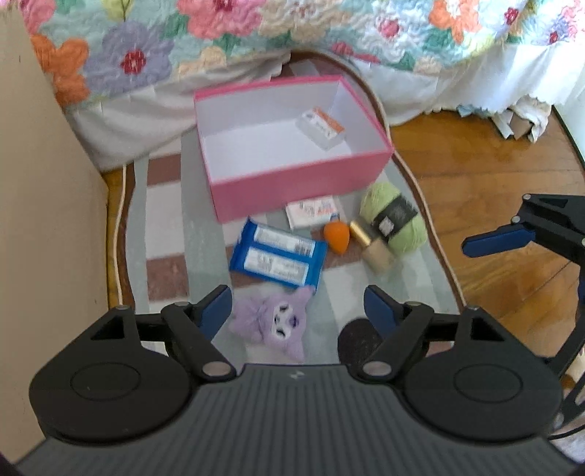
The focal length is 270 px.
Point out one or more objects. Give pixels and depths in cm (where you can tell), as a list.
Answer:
- beige cardboard panel (40, 201)
- rug (165, 234): 39.5 cm
- blue pack (278, 256): 38.9 cm
- open pink box (300, 183): 38.5 cm
- orange carrot toy (336, 236): 40.3 cm
- floral quilt (219, 48): 41.4 cm

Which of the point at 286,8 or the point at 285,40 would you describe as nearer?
the point at 286,8

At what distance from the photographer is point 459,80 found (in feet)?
1.751

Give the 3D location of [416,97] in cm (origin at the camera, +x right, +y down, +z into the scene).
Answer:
(26.6, -27.7, 50.9)

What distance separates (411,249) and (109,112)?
54.6 centimetres

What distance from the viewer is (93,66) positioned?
275 millimetres

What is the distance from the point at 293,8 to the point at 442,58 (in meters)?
0.303

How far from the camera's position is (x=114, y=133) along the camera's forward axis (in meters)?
0.385

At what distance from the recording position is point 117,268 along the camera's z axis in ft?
1.174

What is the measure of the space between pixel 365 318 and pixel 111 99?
543 mm

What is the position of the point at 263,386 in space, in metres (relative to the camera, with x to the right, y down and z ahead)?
(-0.007, 0.037, 0.054)

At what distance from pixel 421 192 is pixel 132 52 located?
23.34 inches

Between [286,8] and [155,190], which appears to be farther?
[155,190]

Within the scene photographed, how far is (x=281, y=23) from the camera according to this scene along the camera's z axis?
374 millimetres

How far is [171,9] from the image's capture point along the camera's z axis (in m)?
0.313

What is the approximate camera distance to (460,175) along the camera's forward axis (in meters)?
0.560

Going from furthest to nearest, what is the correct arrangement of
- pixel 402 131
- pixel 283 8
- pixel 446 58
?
pixel 402 131, pixel 446 58, pixel 283 8

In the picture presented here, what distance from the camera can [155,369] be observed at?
55mm
